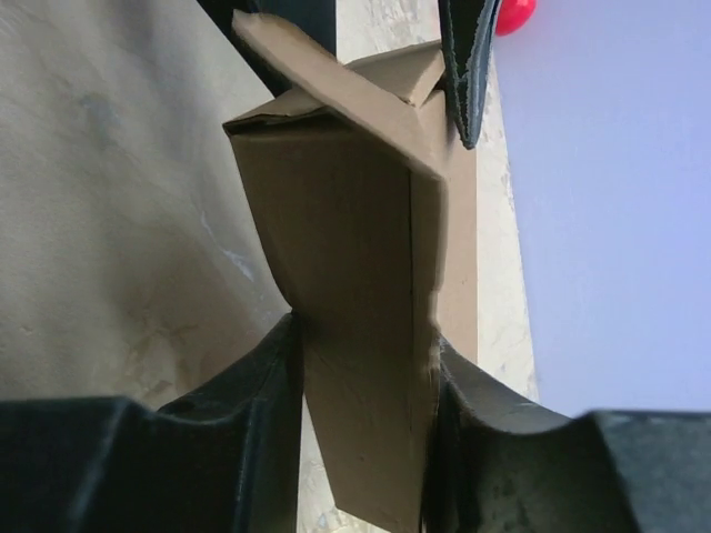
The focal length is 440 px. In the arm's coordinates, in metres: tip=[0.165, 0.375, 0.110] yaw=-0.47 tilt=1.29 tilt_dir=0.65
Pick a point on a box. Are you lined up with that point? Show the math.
Box: pixel (357, 169)
Going straight down, the gripper lands at: (184, 331)
Gap right in the image ~ -0.053 m, ignoring height (the point only appears right of the landing spot because of the viewpoint)
Gap up in the image ~ 0.030 m
Image right, in the arm's axes = (cos(yaw), sin(yaw)) = (cos(-0.47), sin(-0.47)) = (0.892, -0.453)
Image up, in the arm's axes = (-sin(yaw), cos(yaw)) = (0.453, 0.892)
Move = gap right * image right + gap up * image up = -0.053 * (0.892, -0.453) + 0.030 * (0.453, 0.892) = (-0.034, 0.051) m
Target = tip + move = (0.165, 0.375) + (-0.034, 0.051) = (0.131, 0.426) m
Length of the move = sqrt((-0.034)**2 + 0.051**2) = 0.061 m
Lined up (within 0.02 m)? 0.061 >= 0.02, so no
